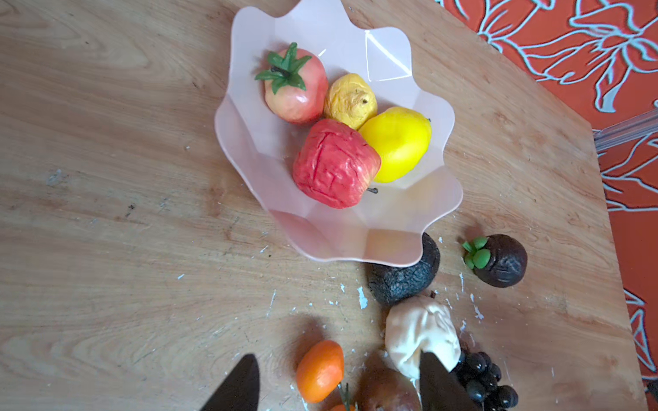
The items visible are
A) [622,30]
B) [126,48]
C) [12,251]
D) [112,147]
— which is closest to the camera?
[12,251]

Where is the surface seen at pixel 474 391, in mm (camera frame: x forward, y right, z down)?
(282, 142, 170)

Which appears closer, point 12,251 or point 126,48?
point 12,251

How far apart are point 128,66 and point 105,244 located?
0.455 ft

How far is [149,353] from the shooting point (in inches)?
8.12

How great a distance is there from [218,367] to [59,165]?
6.96 inches

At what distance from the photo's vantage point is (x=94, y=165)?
0.712 ft

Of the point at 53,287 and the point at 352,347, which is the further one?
the point at 352,347

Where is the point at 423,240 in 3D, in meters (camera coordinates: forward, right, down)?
(0.279, 0.091, 0.032)

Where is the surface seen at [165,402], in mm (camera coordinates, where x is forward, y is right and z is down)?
(204, -113, 127)

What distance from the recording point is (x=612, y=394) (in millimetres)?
465

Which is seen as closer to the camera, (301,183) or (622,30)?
(301,183)

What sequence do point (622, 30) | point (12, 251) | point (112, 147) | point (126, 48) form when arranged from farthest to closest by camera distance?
point (622, 30)
point (126, 48)
point (112, 147)
point (12, 251)

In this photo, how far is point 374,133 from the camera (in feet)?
0.927

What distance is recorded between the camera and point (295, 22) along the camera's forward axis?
278 mm

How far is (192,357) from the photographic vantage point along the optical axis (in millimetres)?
217

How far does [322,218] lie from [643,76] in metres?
0.751

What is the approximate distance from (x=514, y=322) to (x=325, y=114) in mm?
365

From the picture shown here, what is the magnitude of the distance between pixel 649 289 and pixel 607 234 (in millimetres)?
139

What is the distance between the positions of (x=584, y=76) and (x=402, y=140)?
23.20 inches

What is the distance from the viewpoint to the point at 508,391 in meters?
0.294

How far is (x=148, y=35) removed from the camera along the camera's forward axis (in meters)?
0.257

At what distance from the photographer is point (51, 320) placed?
0.616ft
